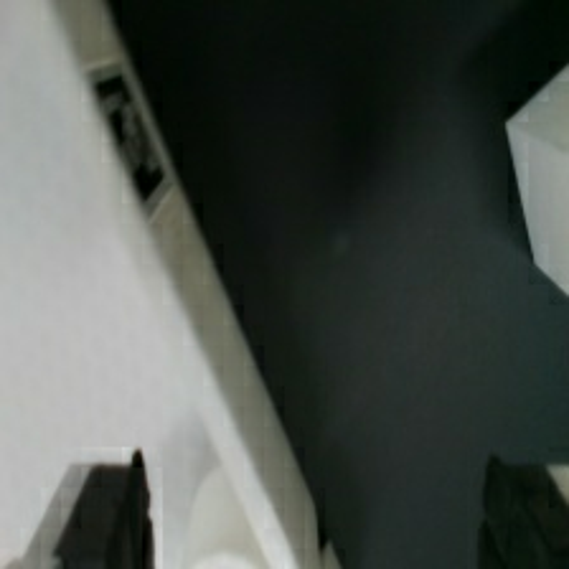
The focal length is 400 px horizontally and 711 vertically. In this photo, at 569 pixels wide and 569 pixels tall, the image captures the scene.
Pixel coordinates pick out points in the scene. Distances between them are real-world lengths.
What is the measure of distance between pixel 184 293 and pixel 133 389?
4.5 centimetres

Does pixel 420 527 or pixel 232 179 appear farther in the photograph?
pixel 420 527

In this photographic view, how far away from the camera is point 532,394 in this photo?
144mm

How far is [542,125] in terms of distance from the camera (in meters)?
0.12

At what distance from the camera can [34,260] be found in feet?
0.42

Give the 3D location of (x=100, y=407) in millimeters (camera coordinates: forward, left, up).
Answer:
(139, 65, -25)

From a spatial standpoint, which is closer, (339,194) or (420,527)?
(339,194)

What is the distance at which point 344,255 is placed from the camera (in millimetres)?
133

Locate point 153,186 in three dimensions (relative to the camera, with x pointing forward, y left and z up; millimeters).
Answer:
(111, 37, 15)

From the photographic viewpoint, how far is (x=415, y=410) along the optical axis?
0.14 metres

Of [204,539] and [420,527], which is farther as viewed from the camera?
[420,527]

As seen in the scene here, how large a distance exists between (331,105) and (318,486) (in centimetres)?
7.8

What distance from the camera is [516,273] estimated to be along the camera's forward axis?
0.446 feet

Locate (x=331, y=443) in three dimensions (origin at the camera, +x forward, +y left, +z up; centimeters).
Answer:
(14.6, -1.6, -3.3)

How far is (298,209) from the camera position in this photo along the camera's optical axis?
0.13 metres

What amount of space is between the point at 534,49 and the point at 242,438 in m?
0.11

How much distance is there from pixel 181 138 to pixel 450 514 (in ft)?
0.41

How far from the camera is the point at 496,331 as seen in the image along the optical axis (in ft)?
0.46

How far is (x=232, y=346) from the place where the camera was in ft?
0.42

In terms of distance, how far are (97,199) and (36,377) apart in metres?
0.04
